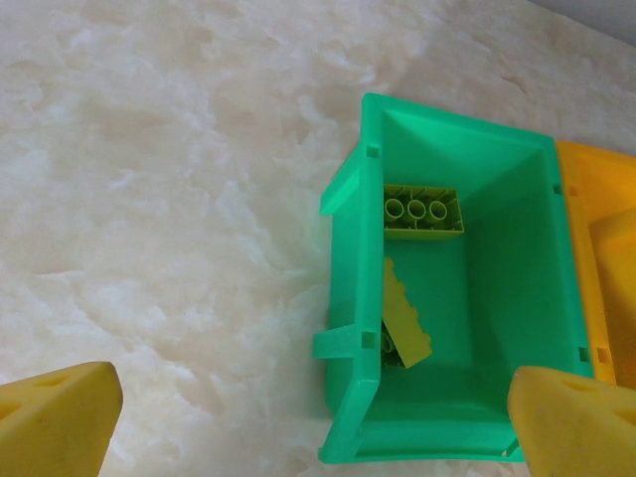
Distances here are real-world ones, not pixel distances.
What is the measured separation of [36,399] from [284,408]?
166 millimetres

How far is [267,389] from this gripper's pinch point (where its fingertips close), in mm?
137

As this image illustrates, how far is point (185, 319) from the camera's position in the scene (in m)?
0.219

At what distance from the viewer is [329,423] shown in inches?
8.76

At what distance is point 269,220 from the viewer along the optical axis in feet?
0.821

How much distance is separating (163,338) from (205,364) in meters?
0.027

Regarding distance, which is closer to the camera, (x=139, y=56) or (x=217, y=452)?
(x=217, y=452)

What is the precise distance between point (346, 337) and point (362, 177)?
0.074 metres

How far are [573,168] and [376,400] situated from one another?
177mm

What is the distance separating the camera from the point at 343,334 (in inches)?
6.98

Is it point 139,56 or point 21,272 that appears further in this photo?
point 139,56

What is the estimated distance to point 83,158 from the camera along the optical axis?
23.1 centimetres

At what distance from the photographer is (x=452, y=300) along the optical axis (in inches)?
10.40

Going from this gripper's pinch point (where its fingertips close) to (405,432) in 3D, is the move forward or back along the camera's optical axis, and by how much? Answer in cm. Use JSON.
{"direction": "forward", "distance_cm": 9.4}

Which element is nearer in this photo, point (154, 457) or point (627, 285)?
point (154, 457)

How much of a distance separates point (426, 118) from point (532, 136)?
0.069 metres

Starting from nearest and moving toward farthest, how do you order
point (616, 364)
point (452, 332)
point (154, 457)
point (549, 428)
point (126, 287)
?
1. point (549, 428)
2. point (154, 457)
3. point (126, 287)
4. point (452, 332)
5. point (616, 364)

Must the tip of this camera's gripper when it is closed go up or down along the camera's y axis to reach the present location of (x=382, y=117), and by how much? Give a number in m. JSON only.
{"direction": "up", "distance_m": 0.097}

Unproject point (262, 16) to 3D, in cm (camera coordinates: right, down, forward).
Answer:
(-3.7, -17.3, 29.9)

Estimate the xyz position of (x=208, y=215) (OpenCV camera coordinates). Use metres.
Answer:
(-0.063, -0.016, 0.241)

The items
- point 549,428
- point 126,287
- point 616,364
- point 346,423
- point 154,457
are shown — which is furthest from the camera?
point 616,364

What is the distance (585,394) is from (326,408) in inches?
6.68

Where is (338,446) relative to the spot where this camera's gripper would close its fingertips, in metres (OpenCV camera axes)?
(0.012, 0.061, 0.086)

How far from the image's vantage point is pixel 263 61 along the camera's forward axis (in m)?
0.286

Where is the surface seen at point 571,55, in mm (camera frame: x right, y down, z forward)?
(260, -186, 386)

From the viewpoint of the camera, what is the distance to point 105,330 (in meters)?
0.207

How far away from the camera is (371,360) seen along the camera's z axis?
159 mm
